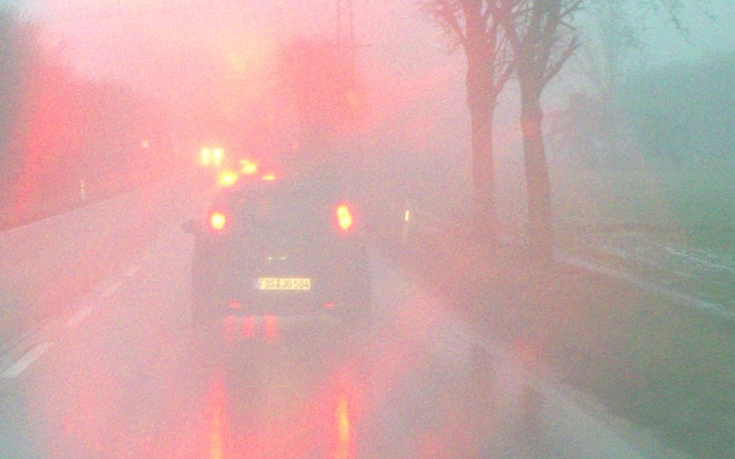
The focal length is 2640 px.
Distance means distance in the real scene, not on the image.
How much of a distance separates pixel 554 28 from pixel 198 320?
2194cm

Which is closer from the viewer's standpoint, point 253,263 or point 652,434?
point 652,434

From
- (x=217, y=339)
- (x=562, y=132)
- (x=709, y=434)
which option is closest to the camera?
(x=709, y=434)

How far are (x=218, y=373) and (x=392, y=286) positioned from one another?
1702 millimetres

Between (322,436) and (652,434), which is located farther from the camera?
(322,436)

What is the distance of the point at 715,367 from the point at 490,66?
135 ft

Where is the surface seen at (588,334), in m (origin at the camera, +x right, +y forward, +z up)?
(1.95, 23.44, -0.92)

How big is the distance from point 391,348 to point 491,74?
36.0m

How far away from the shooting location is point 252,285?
23044 millimetres

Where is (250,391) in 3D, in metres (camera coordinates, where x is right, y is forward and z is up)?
(-1.02, 22.94, -1.41)

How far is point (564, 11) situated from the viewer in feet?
144

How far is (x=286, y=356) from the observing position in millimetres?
22991

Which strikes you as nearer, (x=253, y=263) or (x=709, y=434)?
(x=709, y=434)

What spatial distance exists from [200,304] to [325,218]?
1.32 m

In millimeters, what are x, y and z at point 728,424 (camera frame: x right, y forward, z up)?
(2119, 15586, -1140)

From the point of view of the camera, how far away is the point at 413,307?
2290cm

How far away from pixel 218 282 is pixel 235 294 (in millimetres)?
209

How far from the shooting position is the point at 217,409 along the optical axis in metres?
23.0

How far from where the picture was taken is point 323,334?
22975 mm

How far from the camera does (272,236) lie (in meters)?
23.0

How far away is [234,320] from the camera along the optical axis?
23.0 metres

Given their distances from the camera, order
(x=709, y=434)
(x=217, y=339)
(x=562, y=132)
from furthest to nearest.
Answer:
1. (x=562, y=132)
2. (x=217, y=339)
3. (x=709, y=434)

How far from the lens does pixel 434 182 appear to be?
51257 mm
